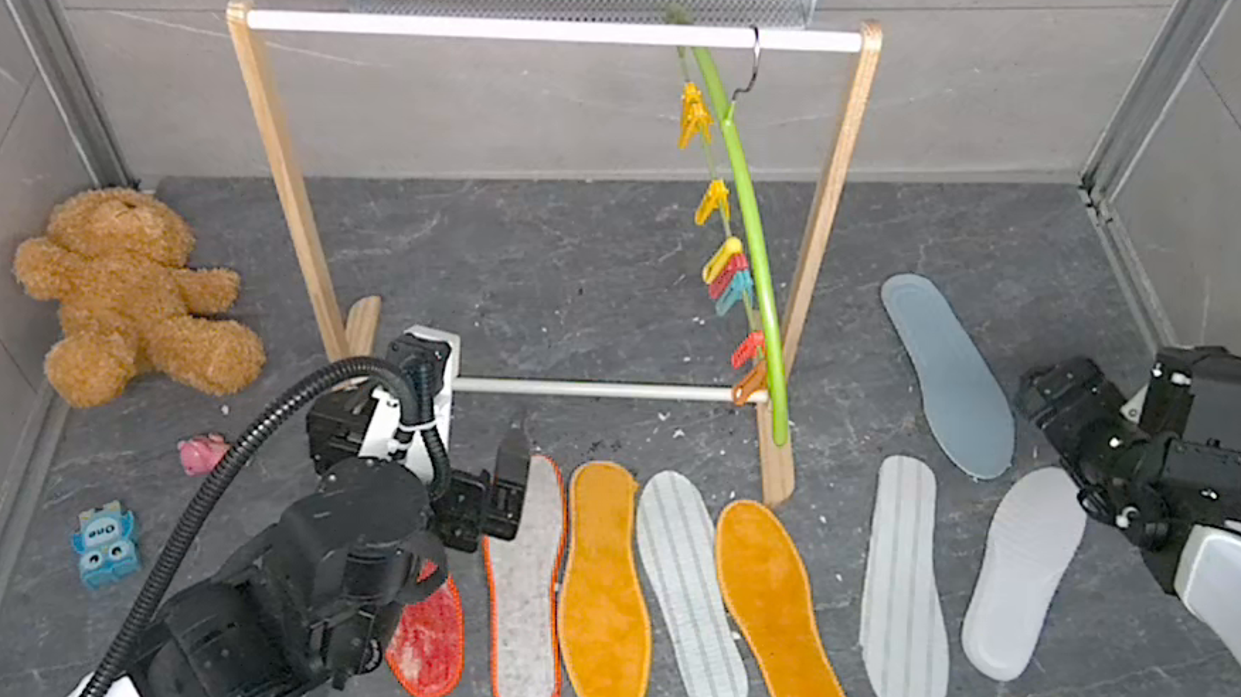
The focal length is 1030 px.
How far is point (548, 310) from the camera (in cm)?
111.5
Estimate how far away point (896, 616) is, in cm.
89.7
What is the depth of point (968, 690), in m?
0.862
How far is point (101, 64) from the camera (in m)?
1.136
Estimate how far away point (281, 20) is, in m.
0.707
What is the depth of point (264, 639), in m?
0.518
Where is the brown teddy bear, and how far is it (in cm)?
(118, 271), 103.5 cm
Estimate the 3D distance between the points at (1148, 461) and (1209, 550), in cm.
12.4
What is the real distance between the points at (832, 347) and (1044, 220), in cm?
33.7
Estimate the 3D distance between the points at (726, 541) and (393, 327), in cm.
40.9
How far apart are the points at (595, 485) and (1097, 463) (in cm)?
42.6
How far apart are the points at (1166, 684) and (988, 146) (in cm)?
62.9
